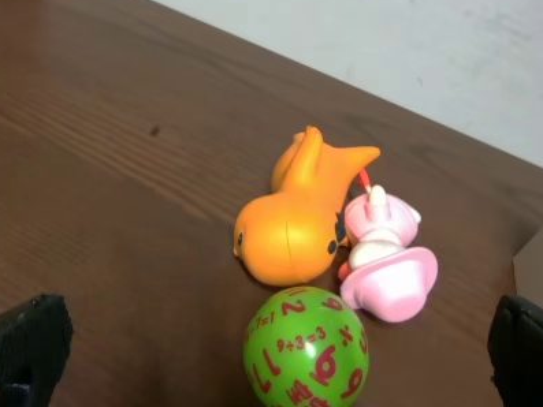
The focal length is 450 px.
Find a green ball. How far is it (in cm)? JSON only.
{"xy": [307, 358], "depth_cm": 21.1}
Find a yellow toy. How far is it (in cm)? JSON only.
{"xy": [286, 242], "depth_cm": 27.4}
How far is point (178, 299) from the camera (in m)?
0.28
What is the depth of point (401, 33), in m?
0.56
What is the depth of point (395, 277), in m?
0.28
